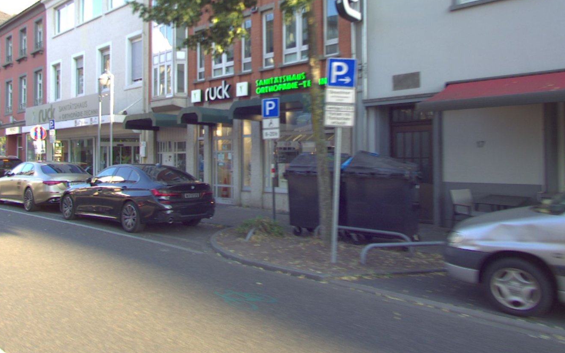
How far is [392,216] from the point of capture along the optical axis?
24.1ft

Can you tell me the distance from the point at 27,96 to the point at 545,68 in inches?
983

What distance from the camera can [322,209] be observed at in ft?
26.7

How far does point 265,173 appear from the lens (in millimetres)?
12537

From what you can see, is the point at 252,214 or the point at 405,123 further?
the point at 252,214

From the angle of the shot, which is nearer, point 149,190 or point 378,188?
point 378,188

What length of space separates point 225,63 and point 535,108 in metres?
8.63

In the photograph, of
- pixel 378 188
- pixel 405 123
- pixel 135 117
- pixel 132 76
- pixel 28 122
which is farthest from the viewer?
pixel 28 122

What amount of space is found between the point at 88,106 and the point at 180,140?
15.4ft

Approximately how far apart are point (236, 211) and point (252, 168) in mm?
1543

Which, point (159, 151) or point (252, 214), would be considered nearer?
point (252, 214)

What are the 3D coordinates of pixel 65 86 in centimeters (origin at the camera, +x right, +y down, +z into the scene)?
(-1092, -437, 2042)

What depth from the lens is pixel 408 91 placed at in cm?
973

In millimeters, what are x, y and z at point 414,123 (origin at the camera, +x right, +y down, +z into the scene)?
(3019, -1196, 9972)

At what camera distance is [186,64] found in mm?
14361

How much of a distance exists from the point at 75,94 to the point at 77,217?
11.9 m

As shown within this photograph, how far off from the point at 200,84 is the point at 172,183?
6336mm

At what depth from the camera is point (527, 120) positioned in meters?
8.36

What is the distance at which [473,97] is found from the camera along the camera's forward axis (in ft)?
23.2

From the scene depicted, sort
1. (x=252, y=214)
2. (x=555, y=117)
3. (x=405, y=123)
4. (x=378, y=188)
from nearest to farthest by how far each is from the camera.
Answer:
(x=378, y=188) → (x=555, y=117) → (x=405, y=123) → (x=252, y=214)

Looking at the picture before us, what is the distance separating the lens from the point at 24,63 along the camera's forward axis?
77.5 ft

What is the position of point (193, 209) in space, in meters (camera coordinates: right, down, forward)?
(-1.84, 0.65, 8.70)

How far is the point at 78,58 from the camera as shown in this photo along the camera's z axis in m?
19.6
